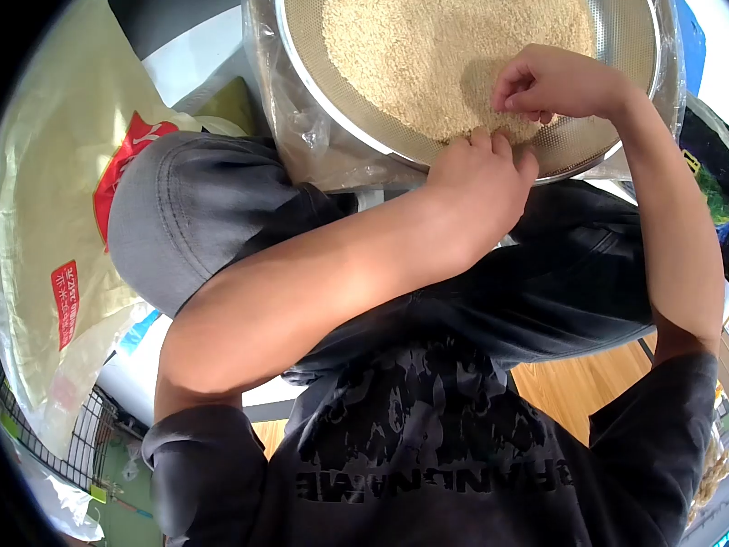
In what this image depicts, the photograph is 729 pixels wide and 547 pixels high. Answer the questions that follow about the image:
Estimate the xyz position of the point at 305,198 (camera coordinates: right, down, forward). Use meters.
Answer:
(-0.052, -0.063, 0.229)

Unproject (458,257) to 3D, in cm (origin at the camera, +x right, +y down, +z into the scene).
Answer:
(5.9, -1.0, 16.7)

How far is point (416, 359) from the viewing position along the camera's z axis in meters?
0.242

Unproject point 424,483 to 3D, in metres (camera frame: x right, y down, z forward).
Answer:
(0.037, 0.146, 0.151)

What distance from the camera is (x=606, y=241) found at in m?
0.203

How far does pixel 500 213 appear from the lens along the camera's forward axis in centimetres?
17.9

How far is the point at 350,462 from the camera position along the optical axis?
0.530ft

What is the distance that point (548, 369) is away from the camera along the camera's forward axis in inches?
29.85

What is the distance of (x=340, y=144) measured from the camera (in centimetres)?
28.0

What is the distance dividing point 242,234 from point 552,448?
273 millimetres

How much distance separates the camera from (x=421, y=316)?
34.2cm

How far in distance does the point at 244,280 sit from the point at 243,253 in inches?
1.45

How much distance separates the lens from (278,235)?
214 mm

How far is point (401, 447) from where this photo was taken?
190 mm

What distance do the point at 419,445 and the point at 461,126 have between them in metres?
0.312

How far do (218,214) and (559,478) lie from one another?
294 mm
